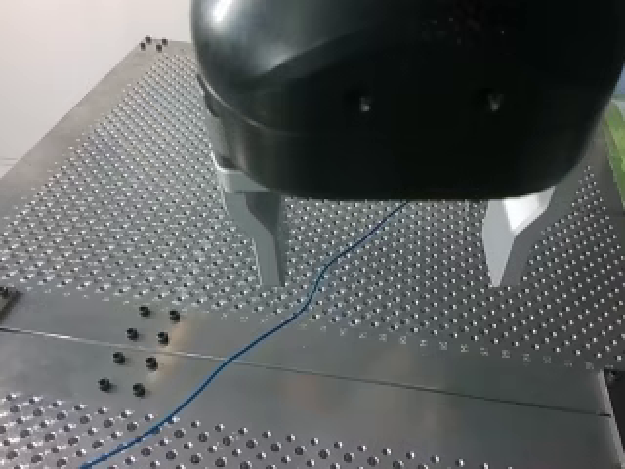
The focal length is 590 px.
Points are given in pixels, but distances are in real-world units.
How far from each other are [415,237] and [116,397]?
37.2 cm

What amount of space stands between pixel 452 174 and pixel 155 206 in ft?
2.221

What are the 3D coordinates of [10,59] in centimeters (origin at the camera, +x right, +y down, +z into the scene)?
(-85.2, -49.4, 174.9)

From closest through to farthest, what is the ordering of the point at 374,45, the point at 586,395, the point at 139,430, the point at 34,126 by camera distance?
the point at 374,45, the point at 139,430, the point at 586,395, the point at 34,126

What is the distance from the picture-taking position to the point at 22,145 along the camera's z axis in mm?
1935

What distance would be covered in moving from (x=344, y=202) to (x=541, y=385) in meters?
0.330

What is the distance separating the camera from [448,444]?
488mm

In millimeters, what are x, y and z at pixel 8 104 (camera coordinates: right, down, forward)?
(-908, -388, 1849)

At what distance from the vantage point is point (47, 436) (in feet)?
1.603

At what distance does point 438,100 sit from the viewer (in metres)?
0.083

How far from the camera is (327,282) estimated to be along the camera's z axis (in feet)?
2.093

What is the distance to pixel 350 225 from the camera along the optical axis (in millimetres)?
717

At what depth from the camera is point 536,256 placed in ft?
2.235

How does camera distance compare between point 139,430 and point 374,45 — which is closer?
point 374,45

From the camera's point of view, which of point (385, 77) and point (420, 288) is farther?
point (420, 288)

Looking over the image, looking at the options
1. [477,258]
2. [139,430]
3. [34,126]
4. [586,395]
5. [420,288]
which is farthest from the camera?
[34,126]

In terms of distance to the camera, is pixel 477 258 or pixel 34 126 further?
pixel 34 126

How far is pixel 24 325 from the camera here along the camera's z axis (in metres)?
0.577

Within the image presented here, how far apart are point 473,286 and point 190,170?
397 mm

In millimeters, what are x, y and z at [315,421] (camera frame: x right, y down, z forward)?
(2, 159, 502)

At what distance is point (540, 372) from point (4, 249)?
571mm

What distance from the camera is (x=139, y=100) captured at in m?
0.946

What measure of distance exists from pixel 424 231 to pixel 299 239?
0.152m
